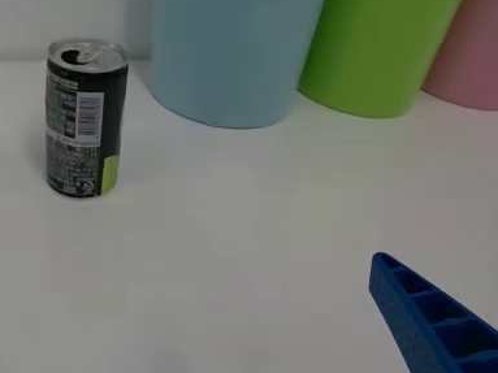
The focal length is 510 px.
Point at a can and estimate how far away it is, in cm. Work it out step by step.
Position in the image: (86, 117)
Edge pixels: (80, 198), (88, 40)
Size in pixels = sqrt((88 - 80)**2 + (198 - 40)**2) = 158 px
Physical size ~ 11.1 cm
Distance = focal length * physical size / size in pixels = 510 * 11.1 / 158 = 35.8 cm
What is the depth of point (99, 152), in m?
0.346
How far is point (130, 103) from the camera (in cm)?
49.7
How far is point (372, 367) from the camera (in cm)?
27.1
